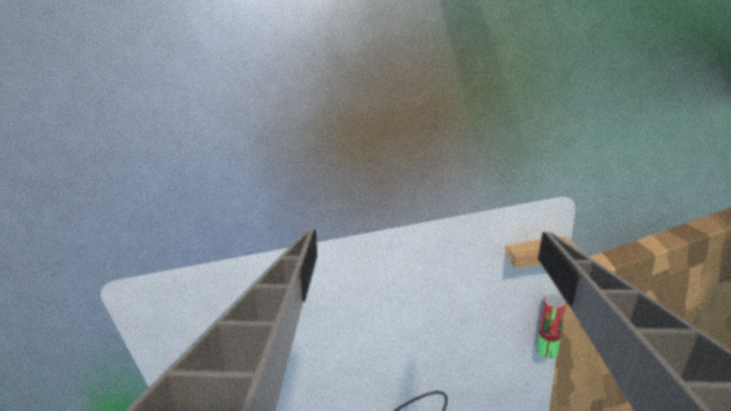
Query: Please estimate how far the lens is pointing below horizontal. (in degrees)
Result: 62°
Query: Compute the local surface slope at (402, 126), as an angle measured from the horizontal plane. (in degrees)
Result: 0°
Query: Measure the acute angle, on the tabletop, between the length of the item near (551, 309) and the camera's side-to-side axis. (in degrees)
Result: 85°
